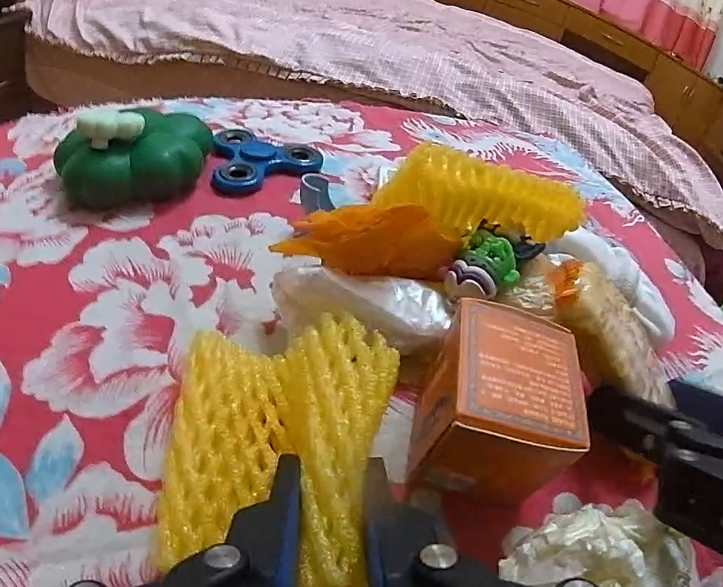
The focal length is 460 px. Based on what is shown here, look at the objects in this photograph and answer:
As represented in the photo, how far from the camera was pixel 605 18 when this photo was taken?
7.372 feet

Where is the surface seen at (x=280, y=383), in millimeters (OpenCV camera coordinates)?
(-25, 28, 138)

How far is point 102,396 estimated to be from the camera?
0.456 feet

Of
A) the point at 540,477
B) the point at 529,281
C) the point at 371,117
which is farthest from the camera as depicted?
the point at 371,117

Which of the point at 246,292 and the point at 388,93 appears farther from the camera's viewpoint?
the point at 388,93

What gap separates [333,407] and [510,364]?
0.174ft

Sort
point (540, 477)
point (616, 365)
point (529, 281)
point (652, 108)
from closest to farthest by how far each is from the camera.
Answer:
point (540, 477), point (616, 365), point (529, 281), point (652, 108)

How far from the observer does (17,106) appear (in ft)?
3.601

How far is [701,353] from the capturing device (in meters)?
0.238

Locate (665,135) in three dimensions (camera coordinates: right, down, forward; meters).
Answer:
(0.619, -0.343, 0.748)

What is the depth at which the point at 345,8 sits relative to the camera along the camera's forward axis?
4.037 feet

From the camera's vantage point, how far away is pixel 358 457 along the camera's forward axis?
114mm

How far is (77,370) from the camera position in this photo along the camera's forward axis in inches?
5.63

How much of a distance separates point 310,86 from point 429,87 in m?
0.210

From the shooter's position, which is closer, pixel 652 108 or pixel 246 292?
pixel 246 292

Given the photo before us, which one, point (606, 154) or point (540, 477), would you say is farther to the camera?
point (606, 154)

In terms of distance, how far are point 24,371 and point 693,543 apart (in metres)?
0.285

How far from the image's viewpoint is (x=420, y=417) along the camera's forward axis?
15.0cm

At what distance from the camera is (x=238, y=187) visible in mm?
238

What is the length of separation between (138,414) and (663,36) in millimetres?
3454

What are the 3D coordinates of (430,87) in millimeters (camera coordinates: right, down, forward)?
(122, -364, 741)

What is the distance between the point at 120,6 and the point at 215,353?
4.319 ft

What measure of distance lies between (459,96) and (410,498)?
73.9 centimetres
